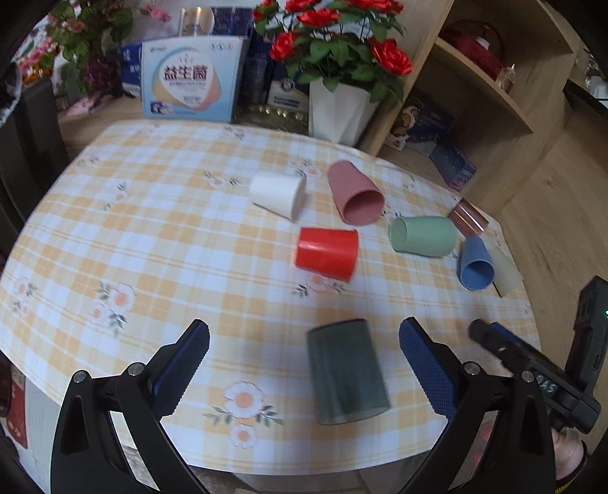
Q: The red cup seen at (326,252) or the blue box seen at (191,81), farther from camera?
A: the blue box
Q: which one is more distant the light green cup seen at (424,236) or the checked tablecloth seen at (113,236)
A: the light green cup
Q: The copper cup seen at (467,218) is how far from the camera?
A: 440 mm
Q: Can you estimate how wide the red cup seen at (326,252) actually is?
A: 68 mm
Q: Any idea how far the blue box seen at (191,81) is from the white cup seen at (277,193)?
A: 437 mm
